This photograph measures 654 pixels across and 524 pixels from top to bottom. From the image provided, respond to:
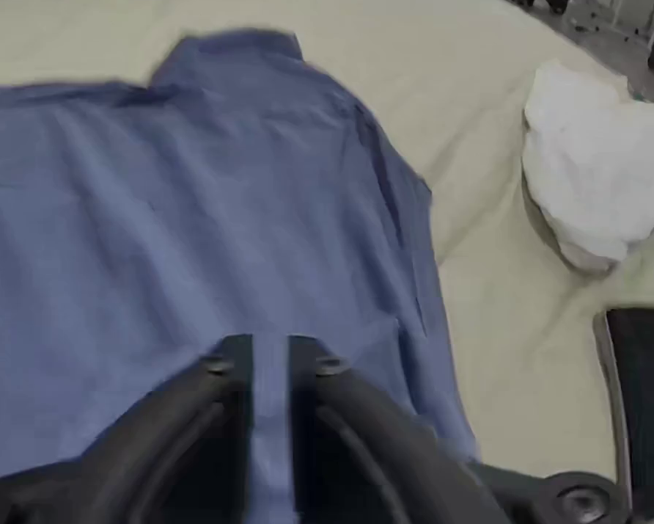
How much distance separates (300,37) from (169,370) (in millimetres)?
490

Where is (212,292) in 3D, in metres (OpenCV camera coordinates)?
(-0.068, 0.020, 0.249)

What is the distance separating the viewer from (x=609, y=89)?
0.51 m

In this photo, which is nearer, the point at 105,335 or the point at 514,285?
the point at 105,335

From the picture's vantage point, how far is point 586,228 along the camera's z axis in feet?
1.00

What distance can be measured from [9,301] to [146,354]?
0.10 m

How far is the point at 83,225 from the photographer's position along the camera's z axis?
0.27m

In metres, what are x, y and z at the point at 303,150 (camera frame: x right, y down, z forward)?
(-0.020, -0.098, 0.357)

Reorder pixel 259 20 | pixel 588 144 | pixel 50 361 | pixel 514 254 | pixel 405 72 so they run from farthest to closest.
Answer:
1. pixel 259 20
2. pixel 405 72
3. pixel 588 144
4. pixel 514 254
5. pixel 50 361

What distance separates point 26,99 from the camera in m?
0.35

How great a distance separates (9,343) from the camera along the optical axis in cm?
20.5

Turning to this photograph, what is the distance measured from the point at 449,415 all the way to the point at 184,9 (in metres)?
0.68

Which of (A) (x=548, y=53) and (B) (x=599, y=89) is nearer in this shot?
(B) (x=599, y=89)

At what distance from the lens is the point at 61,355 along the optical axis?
21.1cm

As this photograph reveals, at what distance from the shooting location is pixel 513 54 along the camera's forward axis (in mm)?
591

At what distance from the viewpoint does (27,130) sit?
324mm

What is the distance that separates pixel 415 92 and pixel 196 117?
0.26m

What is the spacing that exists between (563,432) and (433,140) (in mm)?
283

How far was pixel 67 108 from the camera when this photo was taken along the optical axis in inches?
13.87

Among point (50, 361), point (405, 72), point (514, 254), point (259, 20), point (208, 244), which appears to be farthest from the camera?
point (259, 20)

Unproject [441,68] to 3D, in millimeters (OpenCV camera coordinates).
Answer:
(161, -251, 509)

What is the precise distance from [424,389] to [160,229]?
197 millimetres
